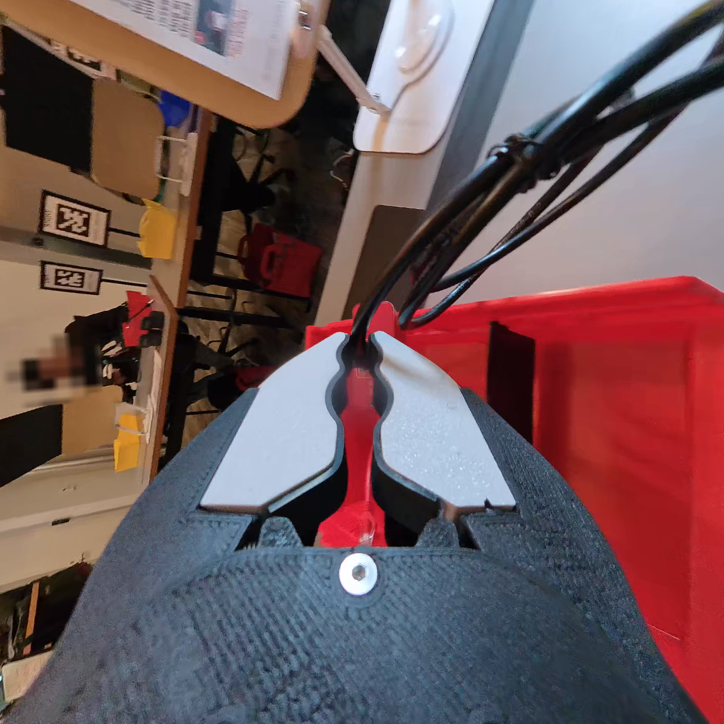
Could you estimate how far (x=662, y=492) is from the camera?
199mm

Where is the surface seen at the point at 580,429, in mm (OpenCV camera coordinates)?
(160, 49, 233)

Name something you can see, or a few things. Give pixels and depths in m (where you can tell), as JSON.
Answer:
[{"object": "red bin", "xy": [619, 410], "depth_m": 0.217}, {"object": "black ethernet cord", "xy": [465, 211]}, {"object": "dark upright plate", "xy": [509, 381], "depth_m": 0.218}]

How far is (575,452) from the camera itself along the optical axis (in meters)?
0.235

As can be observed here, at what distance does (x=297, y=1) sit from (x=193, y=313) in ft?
5.588

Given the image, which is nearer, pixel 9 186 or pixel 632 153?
pixel 632 153

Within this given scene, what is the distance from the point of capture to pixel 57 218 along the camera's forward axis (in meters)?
1.803

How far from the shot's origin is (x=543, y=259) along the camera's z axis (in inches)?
10.16

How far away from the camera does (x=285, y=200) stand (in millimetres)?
2053

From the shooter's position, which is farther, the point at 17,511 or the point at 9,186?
the point at 9,186

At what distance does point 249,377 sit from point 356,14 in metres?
2.027

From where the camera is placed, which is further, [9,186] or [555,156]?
[9,186]

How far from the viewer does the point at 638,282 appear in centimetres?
13.2

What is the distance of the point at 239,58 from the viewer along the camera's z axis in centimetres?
24.5

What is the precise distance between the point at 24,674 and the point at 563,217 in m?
2.812

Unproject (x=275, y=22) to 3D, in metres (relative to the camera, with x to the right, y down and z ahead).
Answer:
(-0.068, -0.264, 0.241)

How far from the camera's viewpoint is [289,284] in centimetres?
173.0

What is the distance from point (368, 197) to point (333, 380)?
0.396 meters
